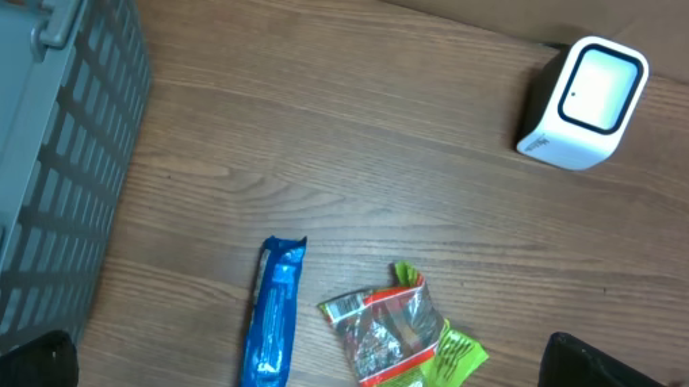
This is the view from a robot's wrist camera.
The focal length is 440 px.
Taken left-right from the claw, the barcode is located 4.4 cm right.
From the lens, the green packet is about 43.6 cm away.
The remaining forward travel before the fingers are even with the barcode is 29.2 cm.
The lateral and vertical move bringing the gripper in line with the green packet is 11.4 cm right and 25.9 cm down.
